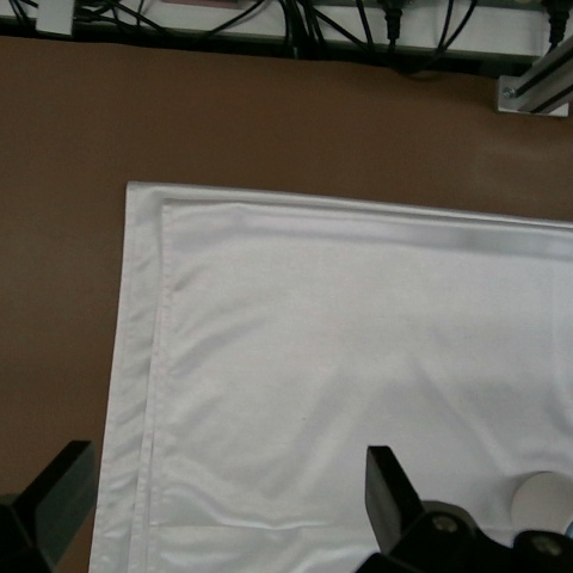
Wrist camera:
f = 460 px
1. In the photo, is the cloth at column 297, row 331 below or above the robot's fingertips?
above
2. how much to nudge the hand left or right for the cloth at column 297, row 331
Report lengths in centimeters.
right 5 centimeters
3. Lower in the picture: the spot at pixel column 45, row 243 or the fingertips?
the fingertips
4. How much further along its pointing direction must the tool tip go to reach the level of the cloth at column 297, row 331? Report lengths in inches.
14 inches
